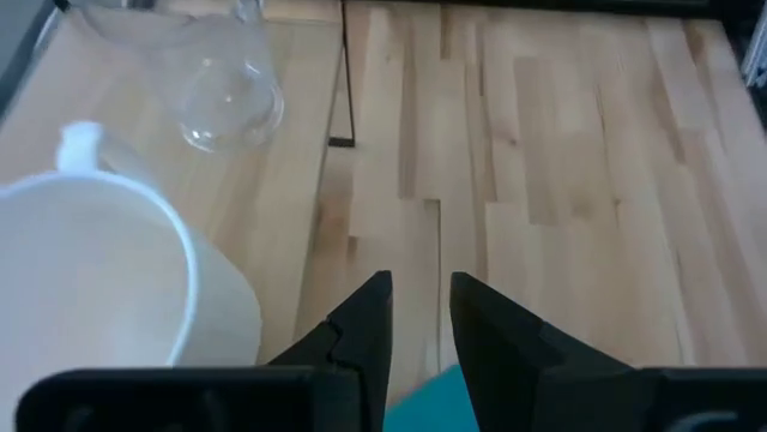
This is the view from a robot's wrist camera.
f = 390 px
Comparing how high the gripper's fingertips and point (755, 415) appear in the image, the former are higher.
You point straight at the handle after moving 117 mm to the left and 33 mm up.
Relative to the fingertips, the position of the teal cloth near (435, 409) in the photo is lower.
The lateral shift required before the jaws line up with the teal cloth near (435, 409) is 27 mm to the right.
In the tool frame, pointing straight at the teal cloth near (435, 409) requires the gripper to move down.
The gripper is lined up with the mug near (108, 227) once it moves 112 mm to the left and 5 mm up.
